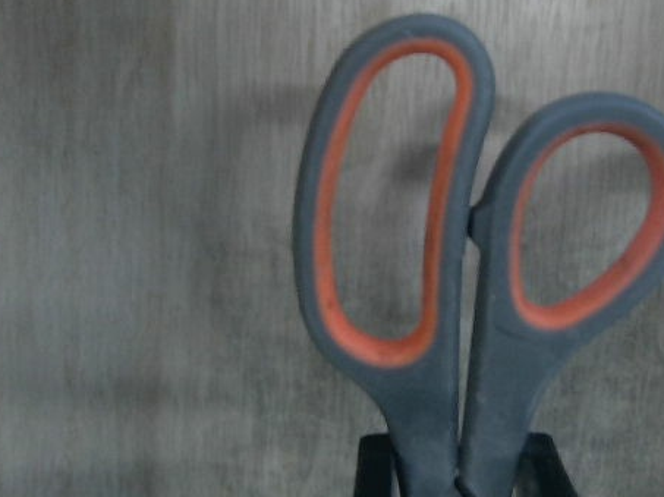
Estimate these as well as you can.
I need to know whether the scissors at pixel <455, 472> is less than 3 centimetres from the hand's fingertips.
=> Yes
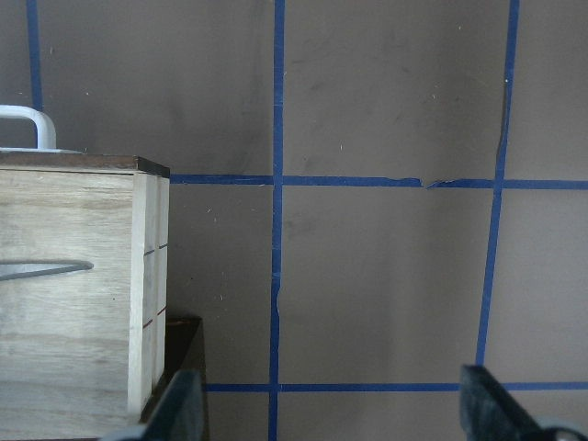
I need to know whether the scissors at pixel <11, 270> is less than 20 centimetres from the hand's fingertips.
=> No
